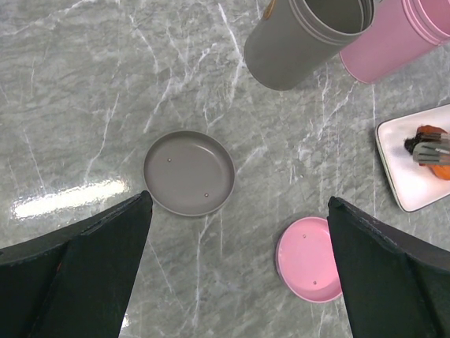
[request] Give the depth of the grey container seen at [309, 11] relative to the camera.
[reply] 32 cm
[request] Please find the distance between the pink lid seen at [305, 258] and the gripper's fingertips.
[reply] 32 cm
[request] Is the gripper currently to the right of the grey container seen at [309, 11], so that it must move left?
[reply] no
[request] how far away is the grey lid seen at [187, 167] from the camera in this shot
[reply] 40 cm
